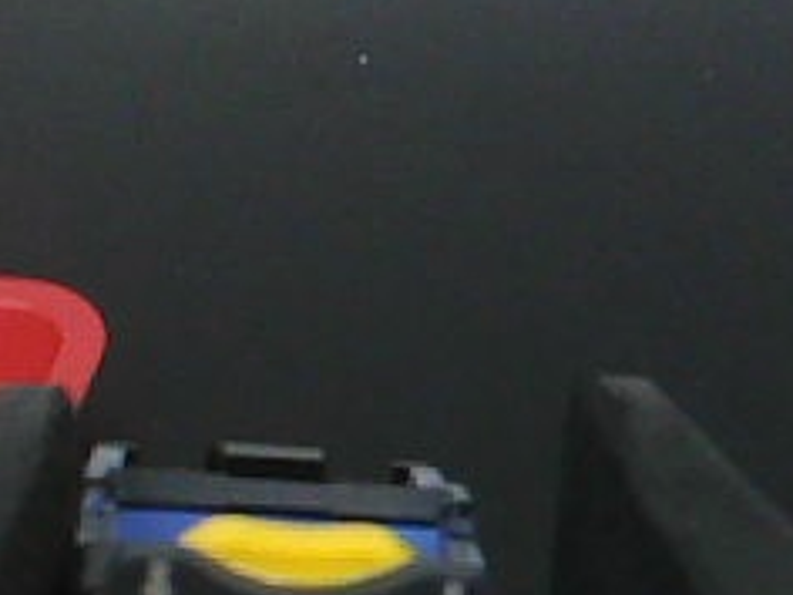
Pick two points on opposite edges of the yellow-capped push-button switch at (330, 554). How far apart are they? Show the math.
Real size ≈ 1.3 cm
Edge pixels: (182, 546), (414, 559)
Apparent size = √((414 - 182)² + (559 - 546)²) = 232 px
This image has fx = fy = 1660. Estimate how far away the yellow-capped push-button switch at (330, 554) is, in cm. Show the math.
Depth = focal length × real size / apparent size = 1660 × 1.3 / 232 = 9.3 cm
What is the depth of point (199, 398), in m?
0.556
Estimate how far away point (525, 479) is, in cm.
51.8
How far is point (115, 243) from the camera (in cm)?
63.9
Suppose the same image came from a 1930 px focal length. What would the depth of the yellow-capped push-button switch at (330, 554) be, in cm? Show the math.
Depth = focal length × real size / apparent size = 1930 × 1.3 / 232 = 10.8 cm
